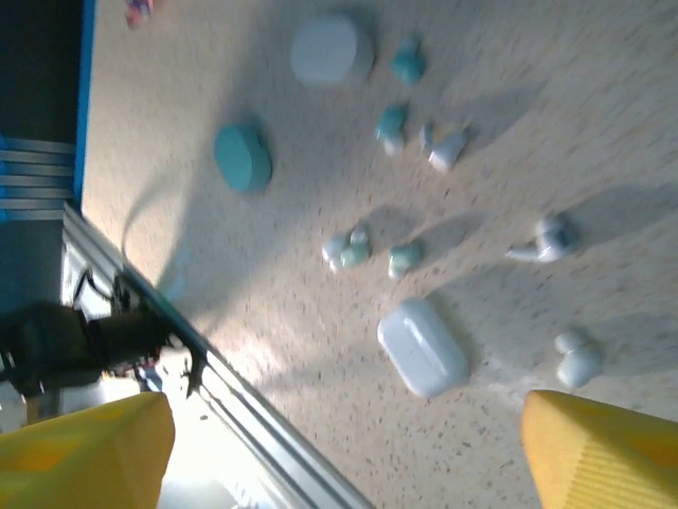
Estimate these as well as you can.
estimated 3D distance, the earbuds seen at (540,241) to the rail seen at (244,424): 13in
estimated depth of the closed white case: 10in
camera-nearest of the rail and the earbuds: the earbuds
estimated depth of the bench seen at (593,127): 8in
